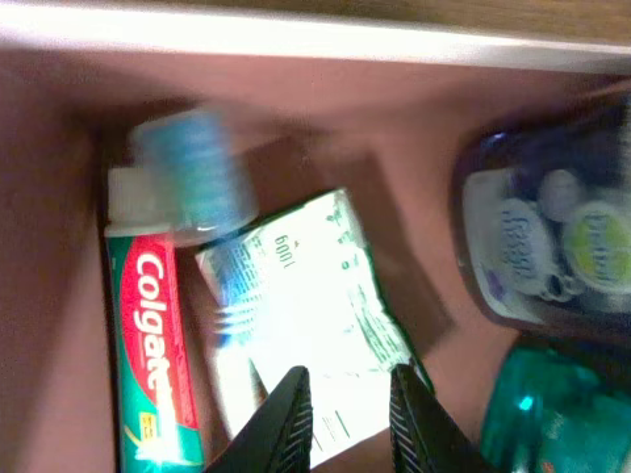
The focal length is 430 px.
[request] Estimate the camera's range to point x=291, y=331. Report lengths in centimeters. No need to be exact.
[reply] 14
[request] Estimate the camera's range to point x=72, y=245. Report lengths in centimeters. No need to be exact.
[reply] 13
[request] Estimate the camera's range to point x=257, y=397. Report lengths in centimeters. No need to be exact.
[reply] 15
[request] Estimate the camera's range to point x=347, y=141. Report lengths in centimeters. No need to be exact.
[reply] 18
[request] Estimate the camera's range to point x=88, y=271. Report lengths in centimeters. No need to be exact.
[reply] 14
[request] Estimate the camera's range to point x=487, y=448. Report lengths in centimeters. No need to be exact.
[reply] 18
